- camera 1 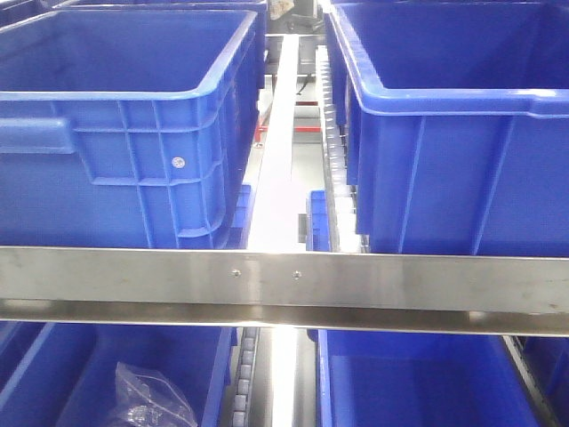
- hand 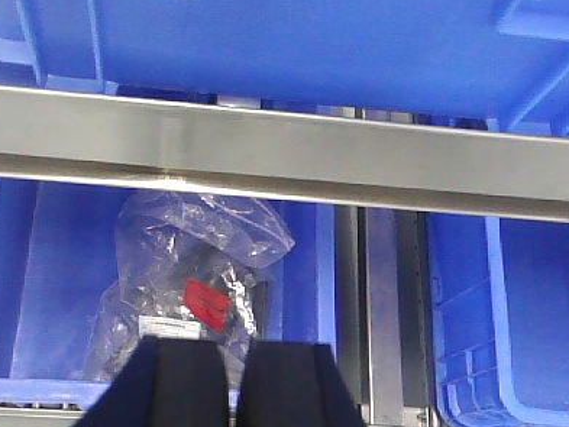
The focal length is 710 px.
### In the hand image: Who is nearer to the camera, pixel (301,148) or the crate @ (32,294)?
pixel (301,148)

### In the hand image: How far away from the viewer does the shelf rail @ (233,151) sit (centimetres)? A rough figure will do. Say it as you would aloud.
thirty-four centimetres

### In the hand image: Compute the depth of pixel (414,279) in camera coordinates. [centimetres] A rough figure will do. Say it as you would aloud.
ninety-five centimetres

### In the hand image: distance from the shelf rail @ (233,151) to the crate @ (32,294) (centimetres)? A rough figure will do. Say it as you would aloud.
fifty-seven centimetres

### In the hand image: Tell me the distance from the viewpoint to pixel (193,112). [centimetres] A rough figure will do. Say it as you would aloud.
thirty-one centimetres

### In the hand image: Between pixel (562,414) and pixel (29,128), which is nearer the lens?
pixel (29,128)

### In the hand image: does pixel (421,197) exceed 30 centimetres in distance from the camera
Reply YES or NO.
YES

